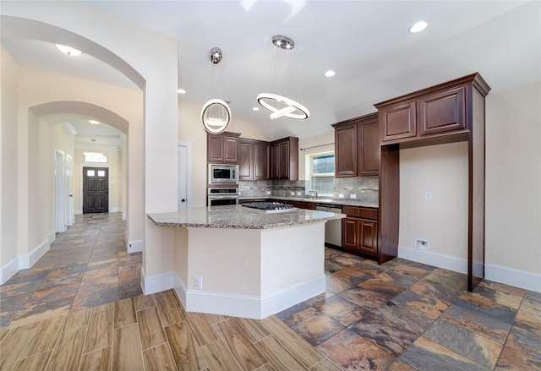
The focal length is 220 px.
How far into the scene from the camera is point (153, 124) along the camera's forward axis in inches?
98.8

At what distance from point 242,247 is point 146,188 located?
1.30 metres

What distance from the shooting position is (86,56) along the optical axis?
2.87m

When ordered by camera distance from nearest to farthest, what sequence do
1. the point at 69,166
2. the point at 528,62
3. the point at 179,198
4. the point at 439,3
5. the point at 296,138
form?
1. the point at 439,3
2. the point at 528,62
3. the point at 179,198
4. the point at 296,138
5. the point at 69,166

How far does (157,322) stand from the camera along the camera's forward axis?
1.99 m

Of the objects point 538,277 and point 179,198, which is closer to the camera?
point 538,277

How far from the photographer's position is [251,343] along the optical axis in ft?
5.68

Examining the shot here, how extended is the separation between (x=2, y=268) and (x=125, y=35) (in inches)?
124

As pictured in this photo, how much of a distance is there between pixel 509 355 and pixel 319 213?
1763mm

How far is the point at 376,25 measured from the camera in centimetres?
232

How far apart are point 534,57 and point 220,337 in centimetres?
416

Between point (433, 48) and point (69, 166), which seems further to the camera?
point (69, 166)

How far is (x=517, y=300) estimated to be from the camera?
7.78ft

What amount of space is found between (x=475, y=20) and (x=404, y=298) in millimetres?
2950

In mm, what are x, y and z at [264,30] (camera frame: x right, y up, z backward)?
(-69, 1695, -2418)

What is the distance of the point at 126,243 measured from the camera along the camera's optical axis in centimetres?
444

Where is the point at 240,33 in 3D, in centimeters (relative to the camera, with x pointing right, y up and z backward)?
(-33, 169, -247)

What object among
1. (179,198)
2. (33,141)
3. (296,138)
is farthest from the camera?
(296,138)

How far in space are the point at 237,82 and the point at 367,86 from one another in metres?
2.12

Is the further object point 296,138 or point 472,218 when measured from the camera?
point 296,138

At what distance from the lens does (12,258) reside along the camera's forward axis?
2.96m

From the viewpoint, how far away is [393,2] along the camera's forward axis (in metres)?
2.03

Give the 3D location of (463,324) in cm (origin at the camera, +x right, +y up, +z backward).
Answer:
(173, -125, -199)
